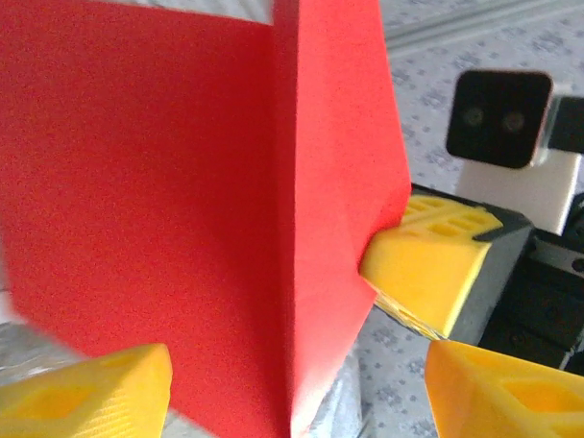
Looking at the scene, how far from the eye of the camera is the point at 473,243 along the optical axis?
12.2 centimetres

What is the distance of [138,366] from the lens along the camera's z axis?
76mm

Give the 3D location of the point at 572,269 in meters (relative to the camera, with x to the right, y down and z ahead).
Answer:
(0.116, 0.021, 0.154)

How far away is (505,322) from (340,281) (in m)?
0.089

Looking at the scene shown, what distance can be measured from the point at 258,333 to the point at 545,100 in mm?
146

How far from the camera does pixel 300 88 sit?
0.086 m

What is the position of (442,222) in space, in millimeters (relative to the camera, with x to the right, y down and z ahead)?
(54, 1, 136)

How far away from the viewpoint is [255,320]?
0.121m

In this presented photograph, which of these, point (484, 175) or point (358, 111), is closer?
point (358, 111)

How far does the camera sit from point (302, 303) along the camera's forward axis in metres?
0.112

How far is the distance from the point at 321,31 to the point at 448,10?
2.433ft

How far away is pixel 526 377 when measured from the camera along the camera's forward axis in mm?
69

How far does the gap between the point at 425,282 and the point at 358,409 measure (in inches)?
25.15

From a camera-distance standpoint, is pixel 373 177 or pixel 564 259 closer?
pixel 373 177

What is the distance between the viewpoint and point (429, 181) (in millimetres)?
722

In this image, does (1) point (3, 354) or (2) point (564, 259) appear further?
(1) point (3, 354)

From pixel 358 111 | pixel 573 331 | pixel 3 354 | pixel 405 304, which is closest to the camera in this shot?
pixel 358 111

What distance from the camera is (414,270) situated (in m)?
0.121

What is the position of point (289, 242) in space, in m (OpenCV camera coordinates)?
(-0.001, 0.007, 0.106)

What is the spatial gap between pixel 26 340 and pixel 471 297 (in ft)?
0.692

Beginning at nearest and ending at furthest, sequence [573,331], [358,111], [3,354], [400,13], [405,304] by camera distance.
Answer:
[358,111] < [405,304] < [573,331] < [3,354] < [400,13]

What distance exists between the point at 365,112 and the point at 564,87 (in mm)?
112

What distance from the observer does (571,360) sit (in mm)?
158
